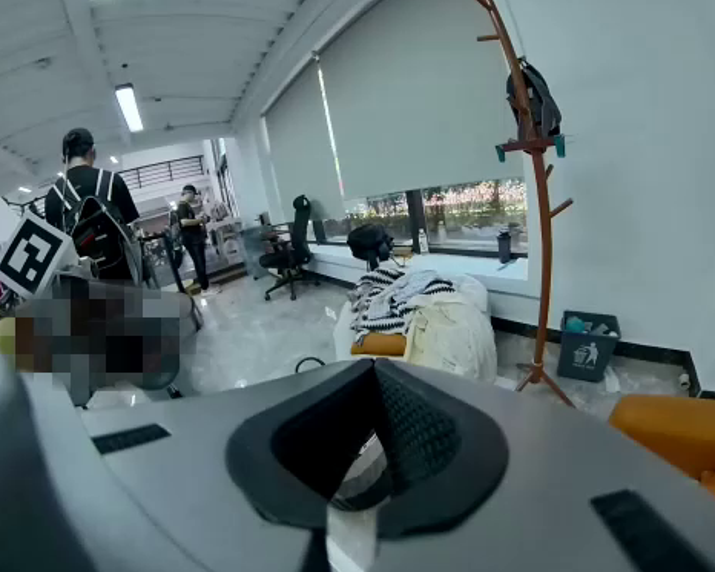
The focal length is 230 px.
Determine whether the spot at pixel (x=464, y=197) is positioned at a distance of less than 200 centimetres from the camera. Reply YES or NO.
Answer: YES.
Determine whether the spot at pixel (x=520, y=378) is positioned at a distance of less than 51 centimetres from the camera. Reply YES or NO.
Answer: NO.
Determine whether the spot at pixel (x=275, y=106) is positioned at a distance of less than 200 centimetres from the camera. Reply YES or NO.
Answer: NO.
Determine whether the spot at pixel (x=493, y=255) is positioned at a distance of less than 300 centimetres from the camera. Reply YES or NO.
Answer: YES.
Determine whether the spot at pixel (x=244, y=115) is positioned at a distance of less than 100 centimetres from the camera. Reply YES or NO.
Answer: NO.
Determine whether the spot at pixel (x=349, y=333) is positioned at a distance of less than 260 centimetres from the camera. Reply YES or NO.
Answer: YES.
